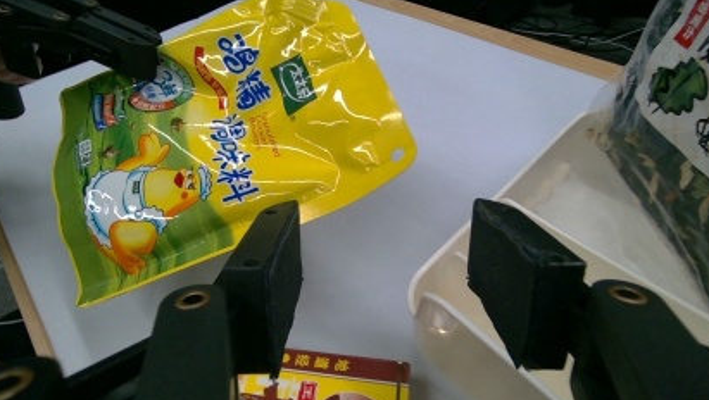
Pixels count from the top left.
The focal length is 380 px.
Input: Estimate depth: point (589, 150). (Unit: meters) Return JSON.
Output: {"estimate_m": 0.29}
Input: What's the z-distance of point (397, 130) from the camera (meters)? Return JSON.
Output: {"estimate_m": 0.21}
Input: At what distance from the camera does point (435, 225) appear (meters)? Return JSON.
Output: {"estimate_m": 0.28}
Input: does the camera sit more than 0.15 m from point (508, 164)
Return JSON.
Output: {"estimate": true}
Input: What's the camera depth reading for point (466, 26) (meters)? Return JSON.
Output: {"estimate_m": 0.50}
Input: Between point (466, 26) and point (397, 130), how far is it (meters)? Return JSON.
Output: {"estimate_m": 0.37}
